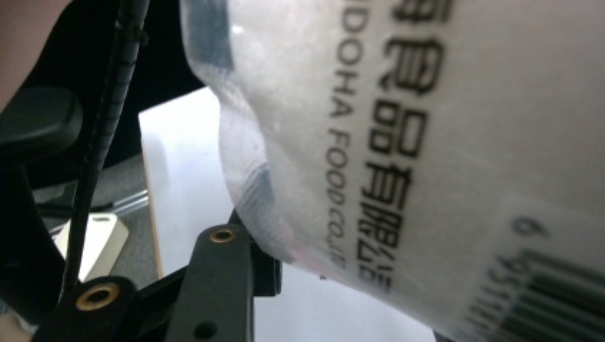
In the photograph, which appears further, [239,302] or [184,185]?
[184,185]

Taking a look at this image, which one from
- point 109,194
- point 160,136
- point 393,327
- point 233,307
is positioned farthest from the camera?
point 109,194

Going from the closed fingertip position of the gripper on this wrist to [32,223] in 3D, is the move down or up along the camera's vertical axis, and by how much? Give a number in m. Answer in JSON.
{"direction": "down", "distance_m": 0.030}

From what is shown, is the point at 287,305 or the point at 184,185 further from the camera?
the point at 184,185

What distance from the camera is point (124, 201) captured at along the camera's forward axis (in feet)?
4.01

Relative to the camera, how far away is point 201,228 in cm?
24.3

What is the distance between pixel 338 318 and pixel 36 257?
22.1 cm

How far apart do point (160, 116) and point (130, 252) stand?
2.929 feet

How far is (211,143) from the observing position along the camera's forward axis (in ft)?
1.02

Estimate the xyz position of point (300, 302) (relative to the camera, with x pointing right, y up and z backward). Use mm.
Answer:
(-1, -82, -191)

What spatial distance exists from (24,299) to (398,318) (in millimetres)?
273

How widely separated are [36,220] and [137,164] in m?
1.27

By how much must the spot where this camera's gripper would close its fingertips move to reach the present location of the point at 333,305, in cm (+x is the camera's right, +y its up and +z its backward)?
(1.0, -7.5, -7.5)

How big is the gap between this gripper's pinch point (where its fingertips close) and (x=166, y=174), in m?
0.23

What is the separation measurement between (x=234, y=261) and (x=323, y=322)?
129 mm

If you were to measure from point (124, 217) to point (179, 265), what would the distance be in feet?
3.67

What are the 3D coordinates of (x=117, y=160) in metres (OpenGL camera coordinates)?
(-0.703, 0.039, -1.178)

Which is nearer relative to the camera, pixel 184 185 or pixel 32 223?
pixel 32 223

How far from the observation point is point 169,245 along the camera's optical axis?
9.37 inches

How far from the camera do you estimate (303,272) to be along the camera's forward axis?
204 millimetres

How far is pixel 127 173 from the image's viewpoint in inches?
52.66

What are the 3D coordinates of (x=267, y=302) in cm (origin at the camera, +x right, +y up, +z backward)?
(-2.2, -8.3, -19.5)

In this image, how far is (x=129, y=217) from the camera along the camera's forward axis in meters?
1.17

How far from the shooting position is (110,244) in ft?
3.40

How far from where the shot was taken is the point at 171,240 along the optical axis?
24.1 centimetres

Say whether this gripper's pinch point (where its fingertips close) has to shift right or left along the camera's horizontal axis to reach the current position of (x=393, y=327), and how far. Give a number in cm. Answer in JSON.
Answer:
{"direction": "right", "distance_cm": 4.2}

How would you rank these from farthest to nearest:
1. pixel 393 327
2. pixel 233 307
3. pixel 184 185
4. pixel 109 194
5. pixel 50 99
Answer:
pixel 109 194 → pixel 184 185 → pixel 50 99 → pixel 393 327 → pixel 233 307
